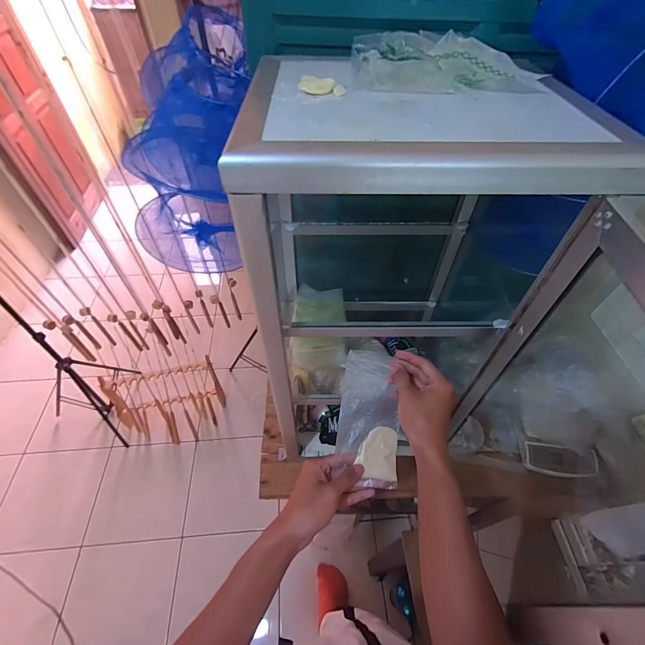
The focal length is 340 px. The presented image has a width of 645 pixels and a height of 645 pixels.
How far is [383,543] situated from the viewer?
133.5cm

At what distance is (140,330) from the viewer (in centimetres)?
129.8

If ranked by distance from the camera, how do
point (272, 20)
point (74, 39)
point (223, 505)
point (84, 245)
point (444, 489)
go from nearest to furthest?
point (444, 489) < point (272, 20) < point (74, 39) < point (84, 245) < point (223, 505)

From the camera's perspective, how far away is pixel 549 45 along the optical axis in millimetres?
405

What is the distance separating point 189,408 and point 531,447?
1385 mm

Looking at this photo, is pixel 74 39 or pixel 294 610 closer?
pixel 74 39

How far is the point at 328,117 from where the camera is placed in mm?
310

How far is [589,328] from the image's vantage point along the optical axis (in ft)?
2.480

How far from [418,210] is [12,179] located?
0.979 meters

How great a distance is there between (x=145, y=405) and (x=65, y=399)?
1.245 ft

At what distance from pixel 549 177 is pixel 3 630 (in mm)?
1980

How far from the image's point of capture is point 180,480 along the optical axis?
1.485m

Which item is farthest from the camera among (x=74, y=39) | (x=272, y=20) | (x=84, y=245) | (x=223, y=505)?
(x=223, y=505)

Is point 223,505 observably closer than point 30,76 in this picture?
No

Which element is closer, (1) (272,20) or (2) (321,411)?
(1) (272,20)

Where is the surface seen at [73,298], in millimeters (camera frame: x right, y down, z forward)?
(-827, -80, 1113)

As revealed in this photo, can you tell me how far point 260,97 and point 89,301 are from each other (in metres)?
1.095

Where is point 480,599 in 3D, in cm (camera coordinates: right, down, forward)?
(17.3, 30.4, 36.7)

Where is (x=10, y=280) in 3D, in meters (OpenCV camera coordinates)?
(-0.946, -0.127, 1.016)

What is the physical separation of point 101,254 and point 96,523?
111.0cm

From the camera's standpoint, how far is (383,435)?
0.507 meters

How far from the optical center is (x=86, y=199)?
3.034 ft

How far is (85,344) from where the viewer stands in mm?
1259
